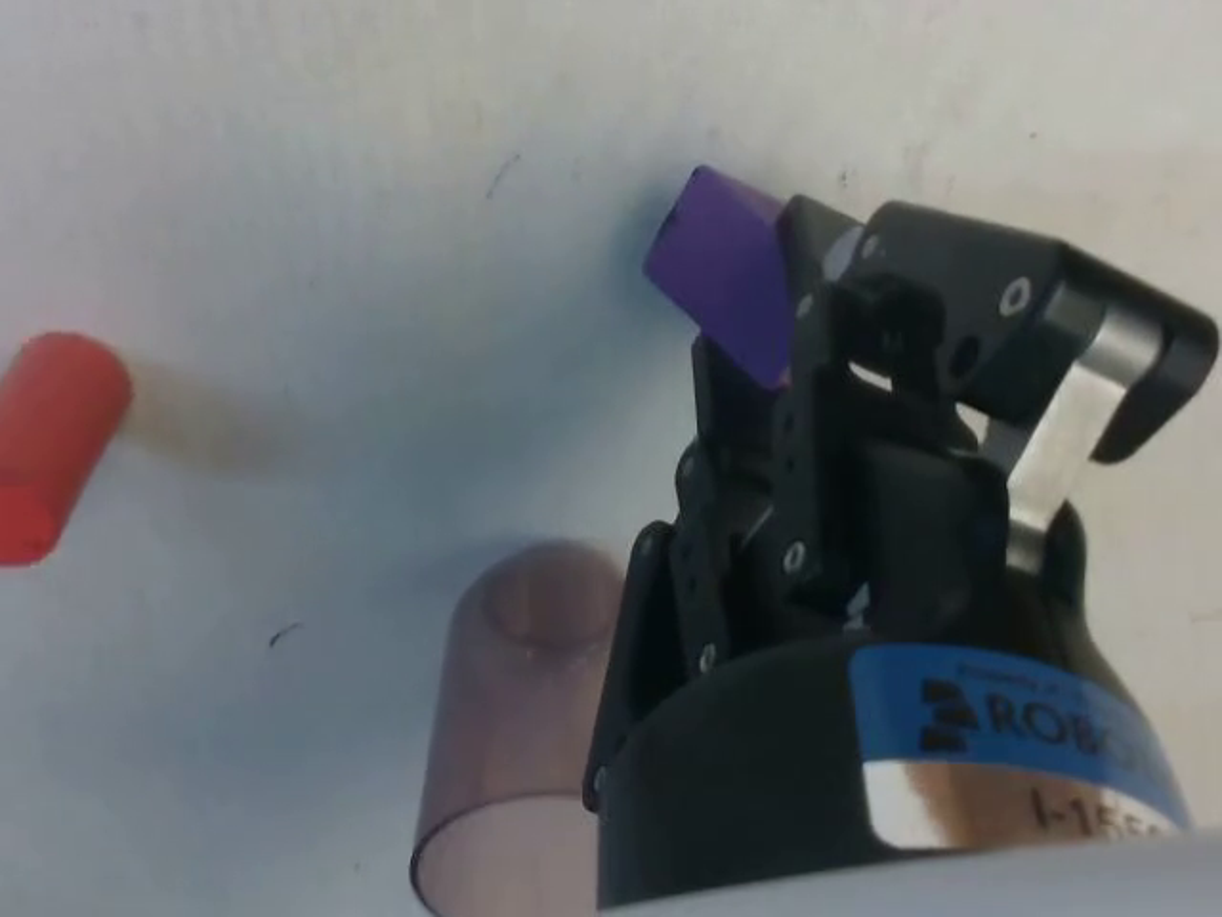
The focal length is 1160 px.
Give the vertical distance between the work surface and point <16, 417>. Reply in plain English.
It's 1.5 in up.
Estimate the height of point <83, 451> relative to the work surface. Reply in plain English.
It's 1.4 in up.
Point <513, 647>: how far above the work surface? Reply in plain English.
It's 1.5 in up.
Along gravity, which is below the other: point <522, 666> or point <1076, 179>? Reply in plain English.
It's point <1076, 179>.
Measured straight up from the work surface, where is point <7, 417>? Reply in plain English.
It's 1.5 in up.
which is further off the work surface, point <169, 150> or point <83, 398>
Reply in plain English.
It's point <83, 398>.
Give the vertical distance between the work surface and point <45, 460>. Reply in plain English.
It's 1.9 in up.
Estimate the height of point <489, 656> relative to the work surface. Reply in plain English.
Its height is 1.6 in.
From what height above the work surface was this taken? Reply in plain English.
The camera is at 10.2 in.
